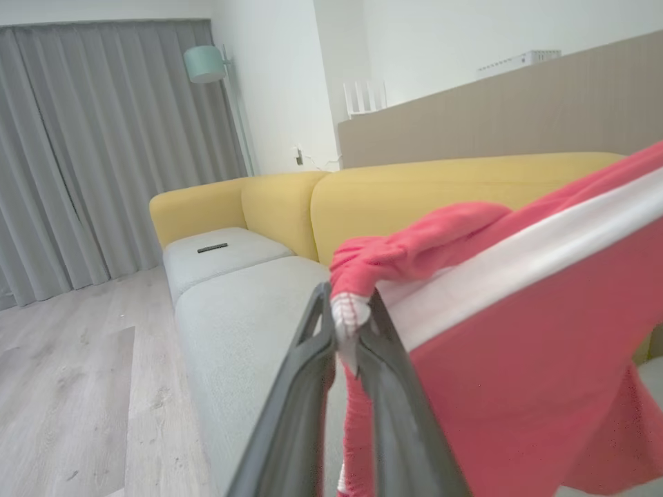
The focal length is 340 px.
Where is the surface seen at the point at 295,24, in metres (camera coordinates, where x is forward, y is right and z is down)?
(1.802, -0.188, -1.174)

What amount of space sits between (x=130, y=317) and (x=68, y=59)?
2.21 m

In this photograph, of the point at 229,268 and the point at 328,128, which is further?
the point at 328,128

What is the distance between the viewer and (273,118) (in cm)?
243.8

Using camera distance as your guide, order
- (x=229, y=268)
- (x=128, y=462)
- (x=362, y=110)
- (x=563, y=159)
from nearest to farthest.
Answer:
1. (x=563, y=159)
2. (x=128, y=462)
3. (x=229, y=268)
4. (x=362, y=110)

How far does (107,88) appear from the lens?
2.87 metres

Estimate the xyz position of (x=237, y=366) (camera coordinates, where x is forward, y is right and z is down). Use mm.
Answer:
(714, -200, 251)

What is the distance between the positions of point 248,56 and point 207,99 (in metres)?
0.93

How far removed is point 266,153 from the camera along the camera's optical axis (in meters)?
2.76

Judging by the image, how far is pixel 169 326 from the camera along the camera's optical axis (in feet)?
6.08

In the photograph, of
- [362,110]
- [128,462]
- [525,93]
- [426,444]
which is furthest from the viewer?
[362,110]

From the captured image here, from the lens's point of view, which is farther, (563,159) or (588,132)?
(588,132)

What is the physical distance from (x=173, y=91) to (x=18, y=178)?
4.649 feet

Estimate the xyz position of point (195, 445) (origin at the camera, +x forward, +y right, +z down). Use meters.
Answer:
(0.972, -0.402, 0.582)

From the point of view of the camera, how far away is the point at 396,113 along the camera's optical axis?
1.31 m

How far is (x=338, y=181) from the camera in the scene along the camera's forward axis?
131.0 cm

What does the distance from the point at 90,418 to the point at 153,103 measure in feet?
9.03

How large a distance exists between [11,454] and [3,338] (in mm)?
1462

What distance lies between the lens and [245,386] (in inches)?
25.22

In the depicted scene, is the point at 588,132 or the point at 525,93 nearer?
the point at 588,132

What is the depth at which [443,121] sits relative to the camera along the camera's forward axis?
3.689 ft

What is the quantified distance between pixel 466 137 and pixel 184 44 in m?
3.06

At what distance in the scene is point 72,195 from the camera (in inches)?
112.30
